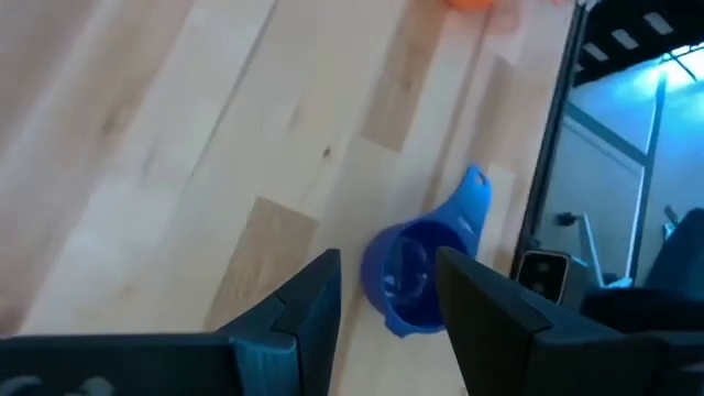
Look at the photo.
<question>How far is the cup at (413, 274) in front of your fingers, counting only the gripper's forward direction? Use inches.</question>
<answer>Approx. 5.4 in.</answer>
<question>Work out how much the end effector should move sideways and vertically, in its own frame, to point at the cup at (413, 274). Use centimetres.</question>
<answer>3.3 cm right and 8.8 cm down.</answer>
